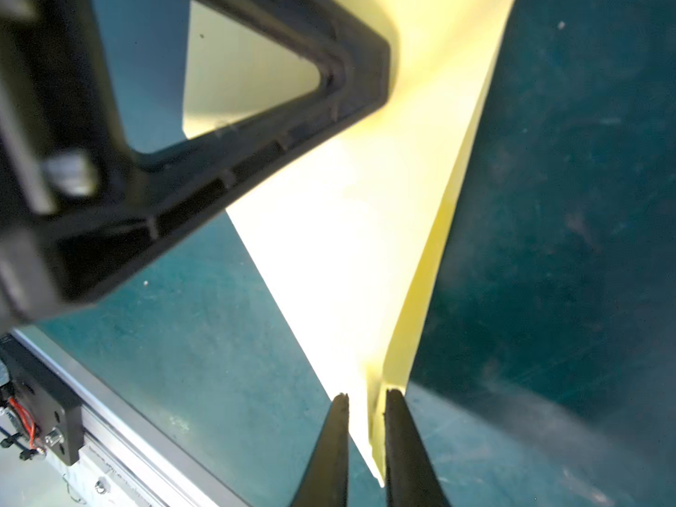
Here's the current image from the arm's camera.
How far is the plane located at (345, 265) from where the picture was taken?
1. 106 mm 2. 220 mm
1
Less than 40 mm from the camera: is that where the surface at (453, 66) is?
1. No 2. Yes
1
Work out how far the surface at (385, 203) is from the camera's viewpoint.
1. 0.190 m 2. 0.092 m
2
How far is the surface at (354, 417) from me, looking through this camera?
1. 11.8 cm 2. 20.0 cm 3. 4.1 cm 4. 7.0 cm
1
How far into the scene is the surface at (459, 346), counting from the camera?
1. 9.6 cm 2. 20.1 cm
1
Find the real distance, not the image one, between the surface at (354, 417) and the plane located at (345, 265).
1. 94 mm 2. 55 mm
2
